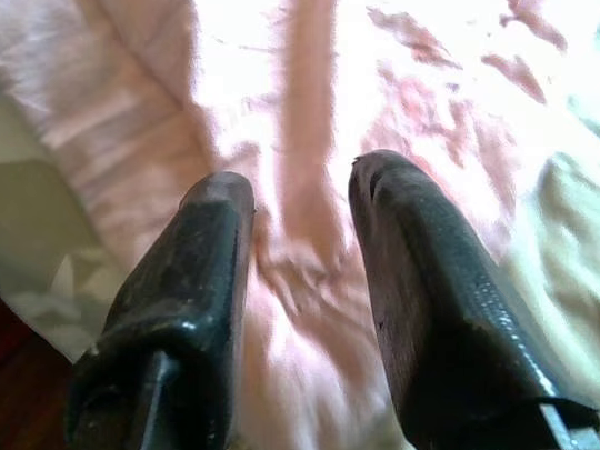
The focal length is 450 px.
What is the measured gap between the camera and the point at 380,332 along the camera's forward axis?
0.285 feet

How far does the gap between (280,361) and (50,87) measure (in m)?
0.155

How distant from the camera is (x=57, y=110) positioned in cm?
19.5

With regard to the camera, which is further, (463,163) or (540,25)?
(540,25)

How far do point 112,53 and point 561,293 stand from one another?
21.4cm

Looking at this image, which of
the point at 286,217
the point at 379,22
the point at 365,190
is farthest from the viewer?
the point at 379,22

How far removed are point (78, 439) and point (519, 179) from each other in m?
0.179

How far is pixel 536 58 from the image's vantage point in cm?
21.3

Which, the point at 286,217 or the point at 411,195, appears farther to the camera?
the point at 286,217

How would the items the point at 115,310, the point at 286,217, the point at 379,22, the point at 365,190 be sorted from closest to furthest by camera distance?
the point at 115,310, the point at 365,190, the point at 286,217, the point at 379,22

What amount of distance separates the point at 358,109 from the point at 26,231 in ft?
0.580

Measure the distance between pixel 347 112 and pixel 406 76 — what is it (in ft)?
0.119

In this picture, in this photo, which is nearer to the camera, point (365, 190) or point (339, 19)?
point (365, 190)

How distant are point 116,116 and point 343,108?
99 mm

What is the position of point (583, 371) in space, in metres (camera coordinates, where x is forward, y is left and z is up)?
(0.168, -0.108, -0.056)

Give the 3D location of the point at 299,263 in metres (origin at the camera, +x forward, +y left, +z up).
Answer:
(0.167, 0.001, -0.015)

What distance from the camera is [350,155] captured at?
0.175m

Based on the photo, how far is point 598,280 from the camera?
18.1 cm

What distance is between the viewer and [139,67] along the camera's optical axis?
19.0 cm

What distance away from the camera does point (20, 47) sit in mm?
190

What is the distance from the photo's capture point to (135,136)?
0.190m

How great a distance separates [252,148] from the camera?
7.00 inches

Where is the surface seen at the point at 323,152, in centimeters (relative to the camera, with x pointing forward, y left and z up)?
(17.5, -0.9, 2.8)
